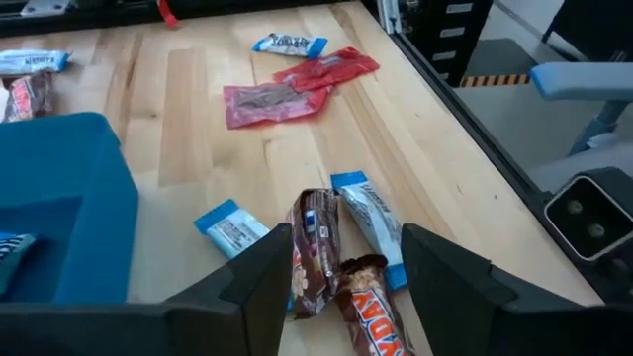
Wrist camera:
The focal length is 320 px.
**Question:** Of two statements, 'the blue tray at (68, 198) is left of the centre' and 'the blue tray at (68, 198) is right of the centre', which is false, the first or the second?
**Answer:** The second.

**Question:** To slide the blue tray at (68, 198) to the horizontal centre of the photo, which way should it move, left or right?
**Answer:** Right.

